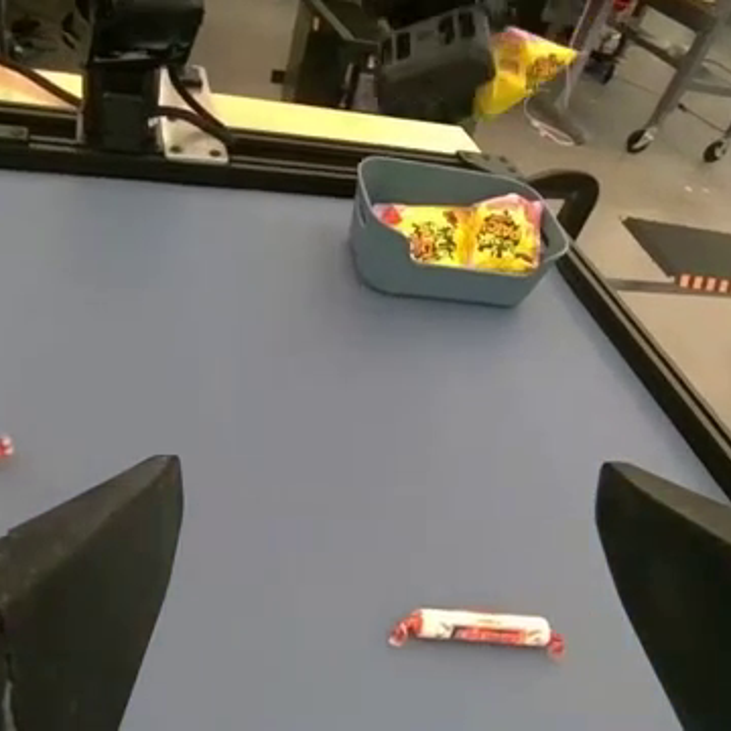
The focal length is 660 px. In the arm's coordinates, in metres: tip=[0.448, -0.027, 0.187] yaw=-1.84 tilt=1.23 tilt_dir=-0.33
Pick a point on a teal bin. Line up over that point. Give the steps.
Teal bin: pixel (461, 242)
Spot straight below the gripper: below the image
Gap right in the image ≈ 0.112 m
Gap up in the image ≈ 0.361 m
Image right, in the arm's axes = (cos(yaw), sin(yaw)) = (cos(-1.84), sin(-1.84)) = (-0.266, -0.964)
Image up, in the arm's axes = (-sin(yaw), cos(yaw)) = (0.964, -0.266)
Move = gap right × image right + gap up × image up = 0.112 × (-0.266, -0.964) + 0.361 × (0.964, -0.266) = (0.318, -0.204) m
New position = tip + move = (0.448, -0.027) + (0.318, -0.204) = (0.766, -0.231) m
Distance to move = √(0.318² + (-0.204)²) = 0.378 m
Lined up already (within 0.02 m)? 0.378 ≥ 0.02, so no
